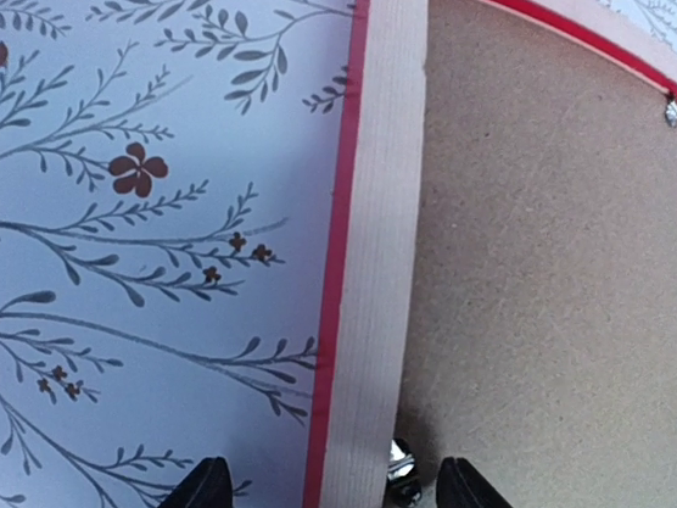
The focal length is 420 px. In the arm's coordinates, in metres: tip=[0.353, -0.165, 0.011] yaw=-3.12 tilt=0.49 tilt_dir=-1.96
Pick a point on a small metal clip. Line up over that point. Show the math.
Small metal clip: pixel (673, 111)
Spot straight below the gripper: (335, 479)
Error right in the picture ≈ 0.146 m
Error up in the picture ≈ 0.118 m
Picture right, in the arm's axes = (cos(yaw), sin(yaw)) = (cos(-3.12), sin(-3.12)) = (-1.000, -0.022)
Picture up, in the arm's axes = (-sin(yaw), cos(yaw)) = (0.022, -1.000)
Move = error right * picture right + error up * picture up = 0.146 * (-1.000, -0.022) + 0.118 * (0.022, -1.000) = (-0.143, -0.121) m
Goal = tip + move = (0.353, -0.165) + (-0.143, -0.121) = (0.210, -0.286) m
Length of the move = sqrt((-0.143)^2 + (-0.121)^2) = 0.187 m
Lined up before moving (within 0.02 m)? 0.187 >= 0.02, so no
